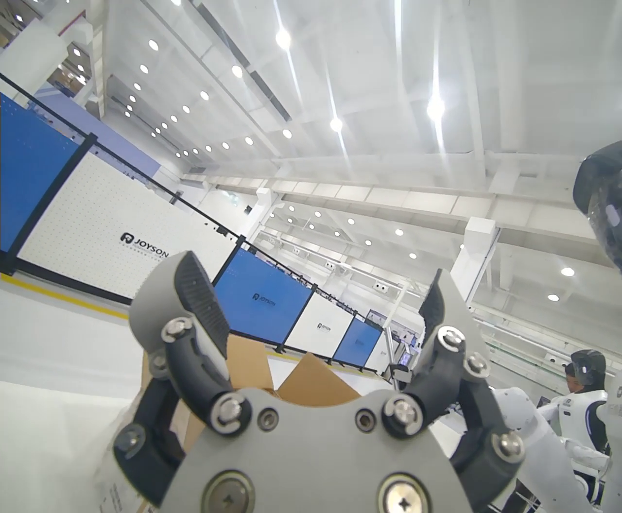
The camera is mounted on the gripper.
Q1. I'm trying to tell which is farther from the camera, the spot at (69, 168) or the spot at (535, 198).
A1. It's the spot at (535, 198).

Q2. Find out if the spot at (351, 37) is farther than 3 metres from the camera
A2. yes

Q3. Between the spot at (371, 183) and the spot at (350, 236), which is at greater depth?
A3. The spot at (350, 236) is further.

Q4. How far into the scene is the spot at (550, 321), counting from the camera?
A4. The camera is 8.85 metres from the spot at (550, 321).

